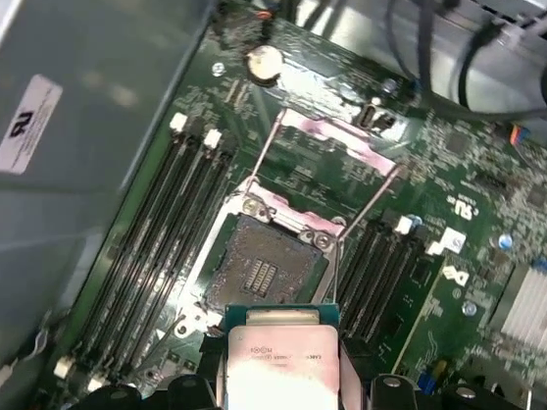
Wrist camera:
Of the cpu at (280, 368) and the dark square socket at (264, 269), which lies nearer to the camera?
The cpu, by the look of it.
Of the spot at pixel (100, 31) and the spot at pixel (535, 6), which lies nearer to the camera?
The spot at pixel (100, 31), by the look of it.
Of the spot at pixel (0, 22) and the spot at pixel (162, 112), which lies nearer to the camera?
The spot at pixel (0, 22), by the look of it.
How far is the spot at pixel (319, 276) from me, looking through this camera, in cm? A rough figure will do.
Looks like 23 centimetres.
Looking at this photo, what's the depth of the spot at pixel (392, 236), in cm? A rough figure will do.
Looks like 22 centimetres.
